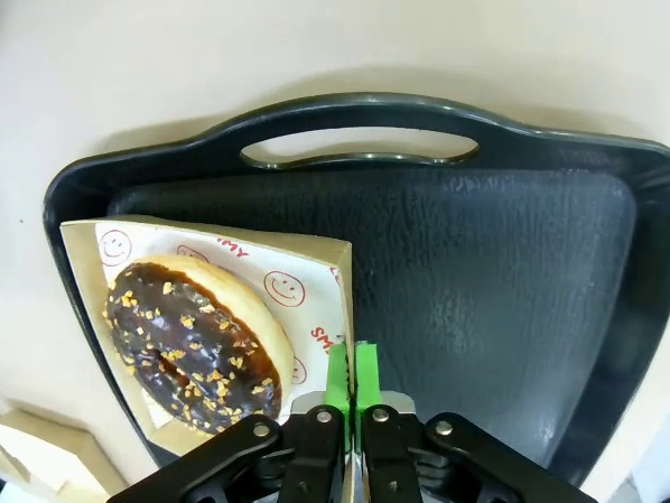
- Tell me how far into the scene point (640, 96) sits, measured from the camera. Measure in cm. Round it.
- It's about 13 cm away.
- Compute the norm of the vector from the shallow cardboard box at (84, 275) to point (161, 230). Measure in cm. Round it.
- Just about 5 cm.
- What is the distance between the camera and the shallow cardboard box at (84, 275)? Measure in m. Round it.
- I'd say 0.16 m.
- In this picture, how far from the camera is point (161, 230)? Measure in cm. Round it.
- It's roughly 15 cm from the lens.
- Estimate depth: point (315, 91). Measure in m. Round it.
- About 0.15 m.
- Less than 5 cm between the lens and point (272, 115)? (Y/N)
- N
